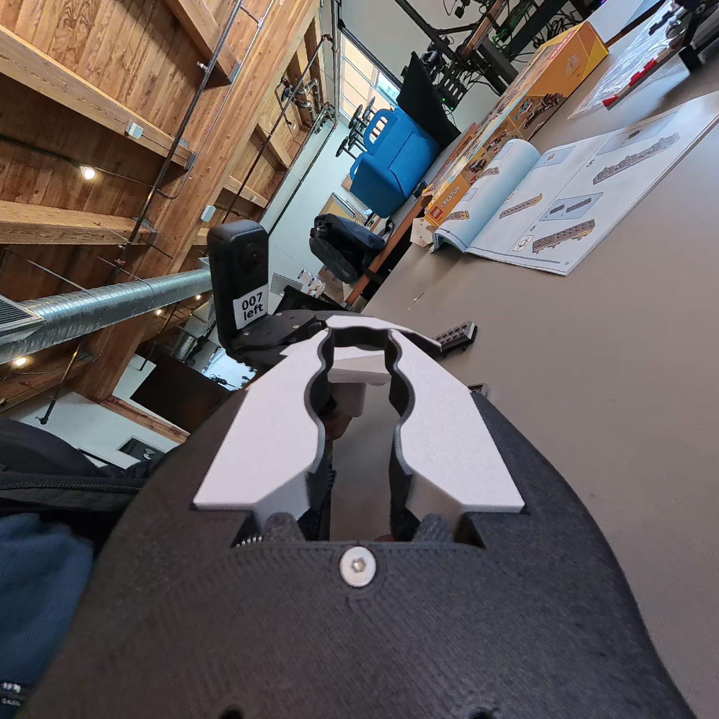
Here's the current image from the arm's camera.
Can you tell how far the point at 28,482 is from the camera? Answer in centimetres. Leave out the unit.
22.5

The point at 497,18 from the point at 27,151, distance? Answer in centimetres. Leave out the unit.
379.7

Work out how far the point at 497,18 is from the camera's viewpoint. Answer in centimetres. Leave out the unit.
200.7

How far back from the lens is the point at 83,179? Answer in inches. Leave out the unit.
125.7

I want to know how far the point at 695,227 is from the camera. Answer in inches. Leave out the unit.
5.7

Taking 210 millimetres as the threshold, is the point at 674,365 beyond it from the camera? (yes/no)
no

